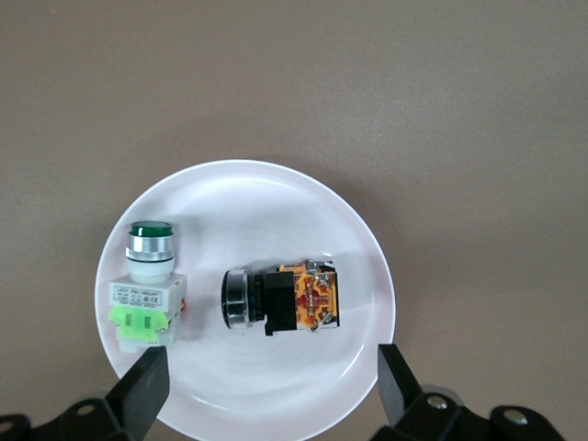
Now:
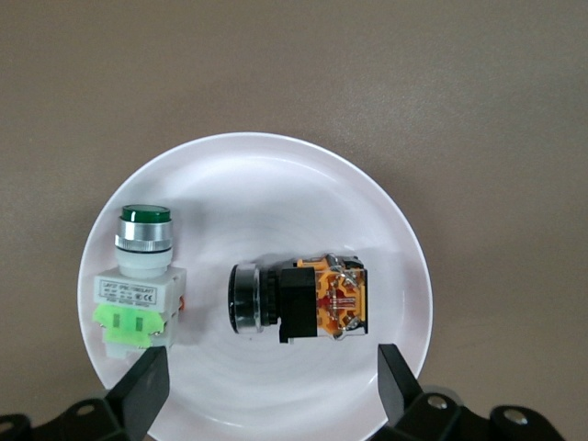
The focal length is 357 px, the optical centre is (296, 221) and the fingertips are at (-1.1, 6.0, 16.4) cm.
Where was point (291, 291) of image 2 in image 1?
[273, 292]
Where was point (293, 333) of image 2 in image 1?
[276, 327]
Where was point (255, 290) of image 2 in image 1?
[244, 292]
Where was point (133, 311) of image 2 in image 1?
[142, 312]
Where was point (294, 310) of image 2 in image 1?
[276, 307]
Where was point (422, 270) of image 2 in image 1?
[385, 272]
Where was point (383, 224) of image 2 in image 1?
[353, 233]
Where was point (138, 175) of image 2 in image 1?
[144, 196]
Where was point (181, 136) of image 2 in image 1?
[180, 162]
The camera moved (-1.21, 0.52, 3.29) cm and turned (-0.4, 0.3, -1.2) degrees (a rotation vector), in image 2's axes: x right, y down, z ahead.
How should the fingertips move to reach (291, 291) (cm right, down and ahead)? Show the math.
Same point in image 1: (273, 292)
Lens distortion: small
Corrected for the turn = (273, 292) rotated by (0.4, -0.3, 1.2) degrees = (270, 289)
Parallax in x = 270 - 291 = -21 px
Pixels from centre = 270 - 296 = -26 px
Depth = (focal length × move right - pixels from centre × move ahead) / parallax = (357 × (-1.21) - (-26) × 3.29) / (-21) = (-431.97 - (-85.54)) / (-21) = -346.43 / (-21) = 16.5 cm
Right of the camera = (x - centre x) × depth / focal length = (291 - 296) × 16.5 / 357 = -0.2 cm
Down from the camera = (y - centre y) × depth / focal length = (291 - 221) × 16.5 / 357 = 3.2 cm
From the fingertips = (right, down, depth) - fingertips = (-0.2, 3.2, 16.5) - (-1.1, 6.0, 16.4) = (0.9, -2.8, 0.1) cm
Is that point where the fingertips would close? no
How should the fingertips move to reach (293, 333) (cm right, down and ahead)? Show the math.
Same point in image 1: (276, 327)
Lens distortion: small
Corrected for the turn = (276, 327) rotated by (0.4, -0.3, 1.2) degrees = (272, 324)
Parallax in x = 272 - 293 = -21 px
Pixels from centre = 272 - 296 = -24 px
Depth = (focal length × move right - pixels from centre × move ahead) / parallax = (357 × (-1.21) - (-24) × 3.29) / (-21) = (-431.97 - (-78.96)) / (-21) = -353.01 / (-21) = 16.8 cm
Right of the camera = (x - centre x) × depth / focal length = (293 - 296) × 16.8 / 357 = -0.1 cm
Down from the camera = (y - centre y) × depth / focal length = (333 - 221) × 16.8 / 357 = 5.3 cm
From the fingertips = (right, down, depth) - fingertips = (-0.1, 5.3, 16.8) - (-1.1, 6.0, 16.4) = (1.0, -0.7, 0.4) cm
Is that point where the fingertips would close? yes
